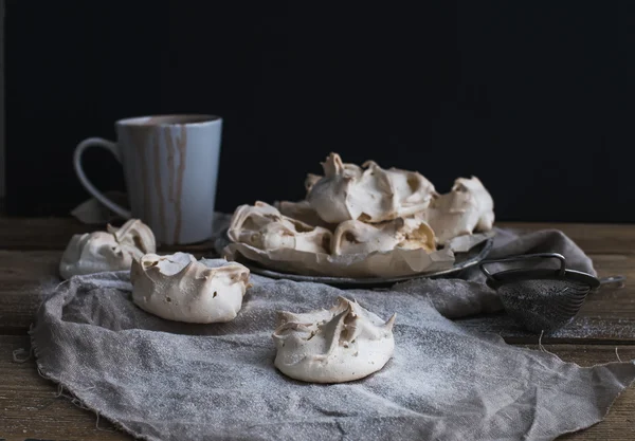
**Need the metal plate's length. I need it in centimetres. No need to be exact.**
Roughly 23 centimeters

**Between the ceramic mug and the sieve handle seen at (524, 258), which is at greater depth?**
The ceramic mug

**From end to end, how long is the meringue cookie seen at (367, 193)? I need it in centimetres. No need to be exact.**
Roughly 11 centimeters

